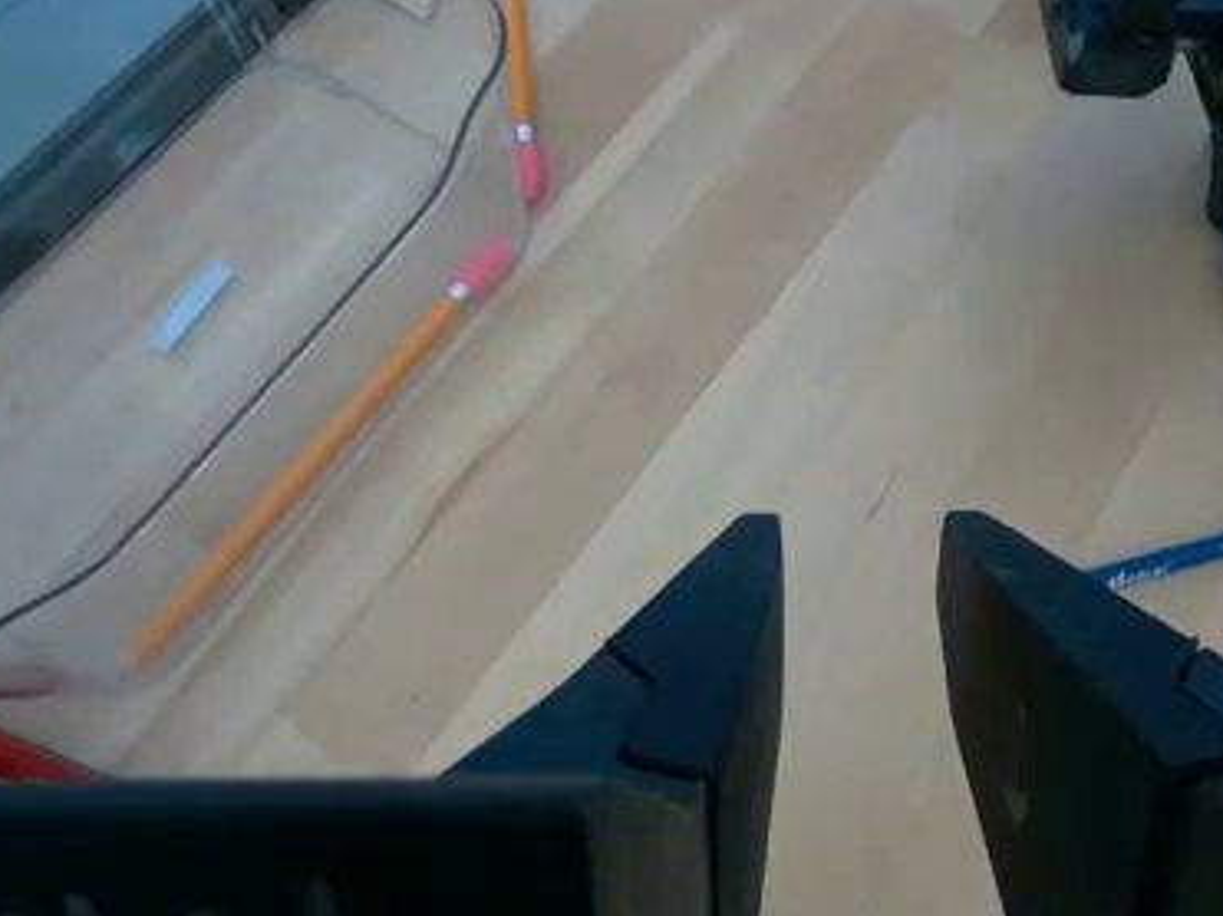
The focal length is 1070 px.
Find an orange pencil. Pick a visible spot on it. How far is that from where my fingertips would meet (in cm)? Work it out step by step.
Where the fingertips would meet: at (857, 576), depth ≈ 11.0 cm
Orange pencil: at (479, 275), depth ≈ 40.7 cm
Ahead = object depth − fingertip depth = 40.7 − 11.0 = 29.7 cm
Right of the fingertips ≈ -11.6 cm
Down from the fingertips ≈ -6.3 cm
Total distance = √(ahead² + right² + down²) = √(29.7² + (-11.6)² + (-6.3)²) = 32.5 cm
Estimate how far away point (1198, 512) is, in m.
0.380
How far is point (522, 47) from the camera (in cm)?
44.5
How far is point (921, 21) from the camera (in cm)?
45.8
